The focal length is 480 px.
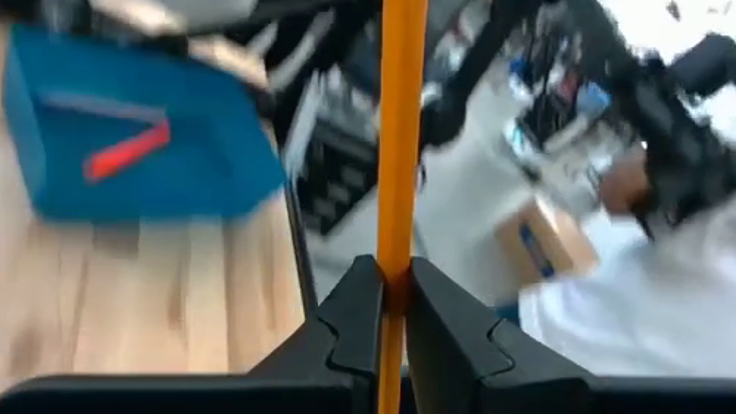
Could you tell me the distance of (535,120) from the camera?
4.199m

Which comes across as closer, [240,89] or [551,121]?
[240,89]

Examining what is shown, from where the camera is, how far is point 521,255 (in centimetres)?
297.1

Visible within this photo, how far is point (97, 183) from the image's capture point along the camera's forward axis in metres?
0.385

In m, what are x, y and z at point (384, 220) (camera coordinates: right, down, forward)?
(0.003, 0.003, 0.098)

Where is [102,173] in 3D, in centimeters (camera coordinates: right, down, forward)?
(-26.3, -3.4, 46.3)

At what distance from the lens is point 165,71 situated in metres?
0.546

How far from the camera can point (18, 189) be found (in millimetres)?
403

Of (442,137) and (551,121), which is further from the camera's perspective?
(551,121)

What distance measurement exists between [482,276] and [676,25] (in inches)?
96.30

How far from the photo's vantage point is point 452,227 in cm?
302.5

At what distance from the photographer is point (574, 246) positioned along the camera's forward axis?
286.4cm

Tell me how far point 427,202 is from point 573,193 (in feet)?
6.920

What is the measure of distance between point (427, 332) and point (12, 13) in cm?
64.6

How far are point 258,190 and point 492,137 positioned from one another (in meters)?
4.452

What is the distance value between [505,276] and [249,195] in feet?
8.995

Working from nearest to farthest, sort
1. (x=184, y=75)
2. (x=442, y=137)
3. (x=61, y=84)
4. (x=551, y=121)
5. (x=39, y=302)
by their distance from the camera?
(x=39, y=302) < (x=61, y=84) < (x=184, y=75) < (x=442, y=137) < (x=551, y=121)

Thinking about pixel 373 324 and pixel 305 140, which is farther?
pixel 305 140

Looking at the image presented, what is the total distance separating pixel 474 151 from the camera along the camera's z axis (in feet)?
13.910

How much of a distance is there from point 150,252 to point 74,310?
0.302ft

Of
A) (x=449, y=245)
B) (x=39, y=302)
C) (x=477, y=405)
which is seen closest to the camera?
(x=477, y=405)

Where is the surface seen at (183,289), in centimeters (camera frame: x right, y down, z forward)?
(-17.5, 7.8, 44.8)

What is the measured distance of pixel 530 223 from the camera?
9.846ft
